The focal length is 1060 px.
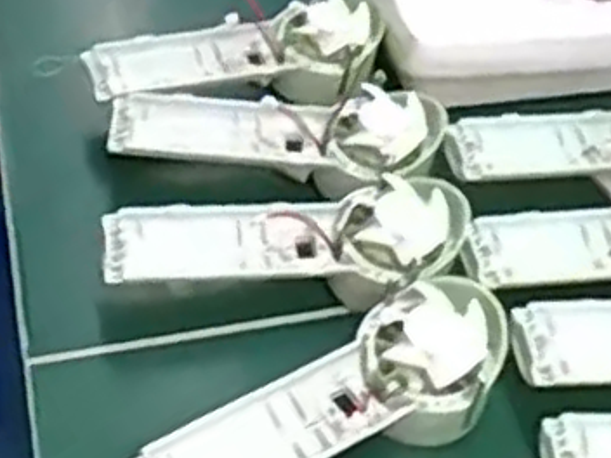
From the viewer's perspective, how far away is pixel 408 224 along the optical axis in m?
0.52

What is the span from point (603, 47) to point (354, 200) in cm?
17.7

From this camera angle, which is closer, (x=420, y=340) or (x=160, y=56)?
(x=420, y=340)

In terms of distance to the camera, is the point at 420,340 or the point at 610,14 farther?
the point at 610,14

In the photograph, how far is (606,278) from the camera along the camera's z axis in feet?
1.76

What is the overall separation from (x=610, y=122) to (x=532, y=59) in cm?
6.1

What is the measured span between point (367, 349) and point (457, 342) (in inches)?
1.61

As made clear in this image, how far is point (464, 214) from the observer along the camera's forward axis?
52.9cm

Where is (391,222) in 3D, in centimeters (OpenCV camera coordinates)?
(4.2, -0.3, 52.2)

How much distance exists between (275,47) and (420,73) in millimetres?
88

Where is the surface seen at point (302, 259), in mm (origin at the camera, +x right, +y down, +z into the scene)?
(-1, 15, 520)

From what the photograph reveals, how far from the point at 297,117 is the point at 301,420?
0.572 feet

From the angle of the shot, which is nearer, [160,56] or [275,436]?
[275,436]

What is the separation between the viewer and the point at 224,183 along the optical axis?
58.4 centimetres

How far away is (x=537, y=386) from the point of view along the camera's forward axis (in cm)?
48.0

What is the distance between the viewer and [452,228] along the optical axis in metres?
0.53

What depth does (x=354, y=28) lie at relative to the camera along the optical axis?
61.5 centimetres

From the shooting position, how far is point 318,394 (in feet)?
1.57

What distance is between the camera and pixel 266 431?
0.47 meters

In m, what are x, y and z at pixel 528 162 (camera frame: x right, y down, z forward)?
(0.122, -0.037, 0.585)
